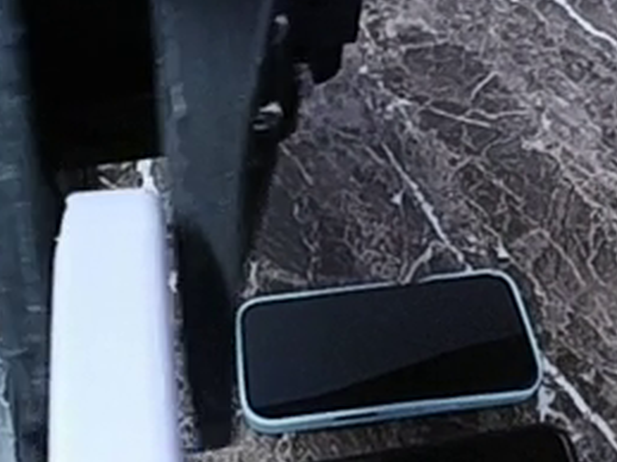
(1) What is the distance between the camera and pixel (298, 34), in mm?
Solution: 167 mm
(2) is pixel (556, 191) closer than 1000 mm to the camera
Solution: yes
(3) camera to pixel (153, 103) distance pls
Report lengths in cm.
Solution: 15.6 cm
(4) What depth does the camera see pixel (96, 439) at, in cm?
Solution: 6.9 cm
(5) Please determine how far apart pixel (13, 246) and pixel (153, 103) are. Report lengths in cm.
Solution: 6.4 cm
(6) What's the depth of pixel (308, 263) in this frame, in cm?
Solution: 45.6 cm
